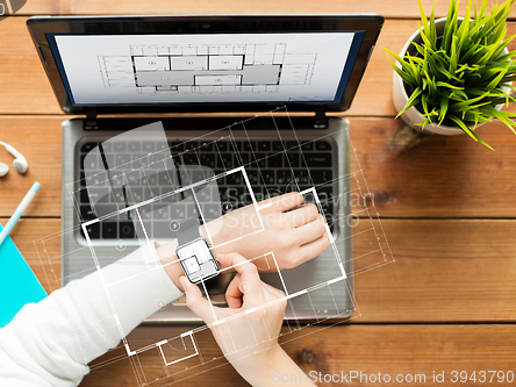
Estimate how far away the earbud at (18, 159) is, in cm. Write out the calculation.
Edge pixels: (8, 144), (22, 174)
True size ≈ 5.4 cm
Size in pixels = √((22 - 8)² + (174 - 144)²) = 33 px
Focal length ≈ 400 px
Distance = focal length × true size / size in pixels = 400 × 5.4 / 33 = 65.5 cm
